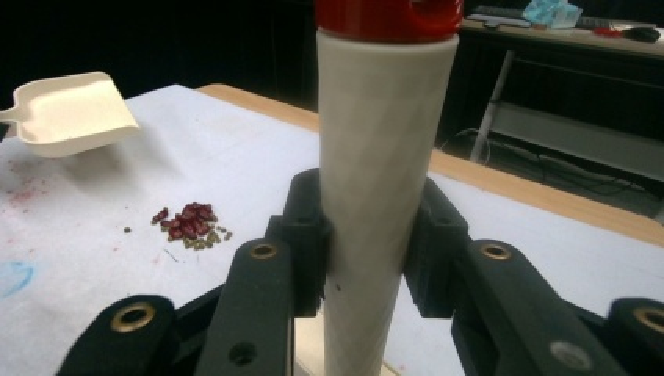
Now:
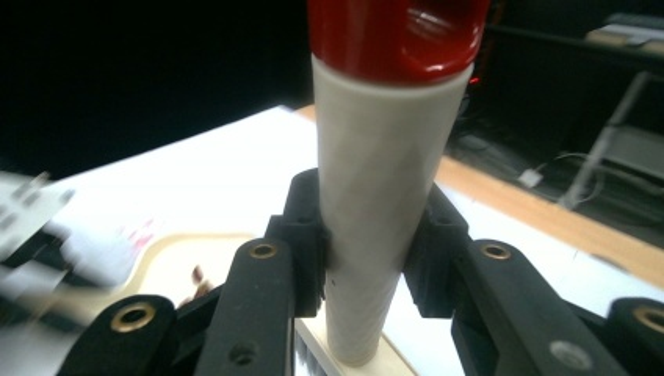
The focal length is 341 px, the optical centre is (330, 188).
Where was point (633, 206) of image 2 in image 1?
[518, 171]
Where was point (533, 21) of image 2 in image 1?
hidden
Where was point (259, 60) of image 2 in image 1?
[165, 55]
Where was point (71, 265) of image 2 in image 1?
out of view
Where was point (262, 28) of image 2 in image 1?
[165, 23]
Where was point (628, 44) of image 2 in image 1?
[487, 27]
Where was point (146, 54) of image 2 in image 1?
[31, 45]
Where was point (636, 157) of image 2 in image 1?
[513, 128]
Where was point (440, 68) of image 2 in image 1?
on the gripper
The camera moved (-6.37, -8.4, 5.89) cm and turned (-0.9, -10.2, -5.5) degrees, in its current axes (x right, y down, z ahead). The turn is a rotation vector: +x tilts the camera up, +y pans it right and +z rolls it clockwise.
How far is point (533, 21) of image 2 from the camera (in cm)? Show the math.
In image 1: hidden, so can't triangulate
Depth ≈ 153.9 cm
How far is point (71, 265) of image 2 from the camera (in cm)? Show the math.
In image 1: out of view, so can't triangulate
Depth ≈ 27.4 cm
